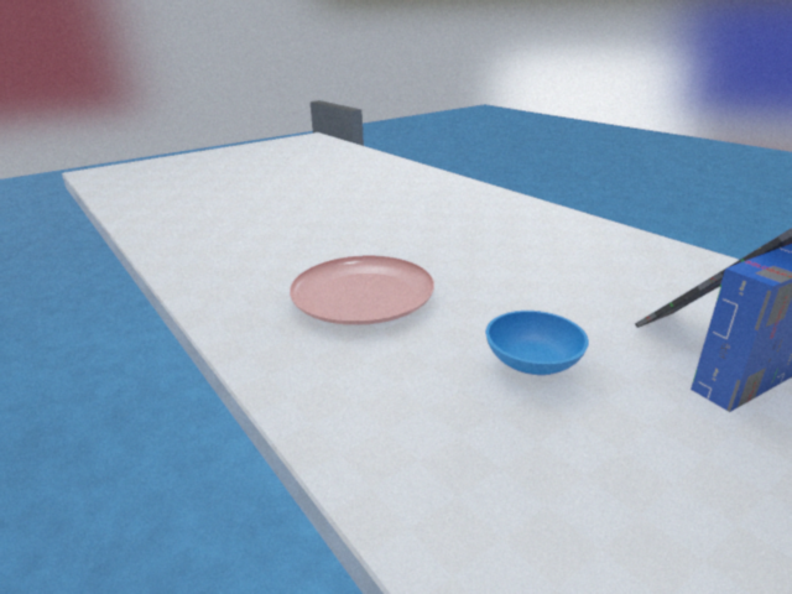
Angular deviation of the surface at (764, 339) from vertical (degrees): 0
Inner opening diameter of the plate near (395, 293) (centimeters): 14.3
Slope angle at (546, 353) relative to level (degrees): 1
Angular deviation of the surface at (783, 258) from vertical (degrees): 90
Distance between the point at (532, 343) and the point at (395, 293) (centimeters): 15.4
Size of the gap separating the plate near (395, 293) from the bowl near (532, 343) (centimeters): 7.6
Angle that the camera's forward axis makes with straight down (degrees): 62
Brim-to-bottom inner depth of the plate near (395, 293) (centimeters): 1.2
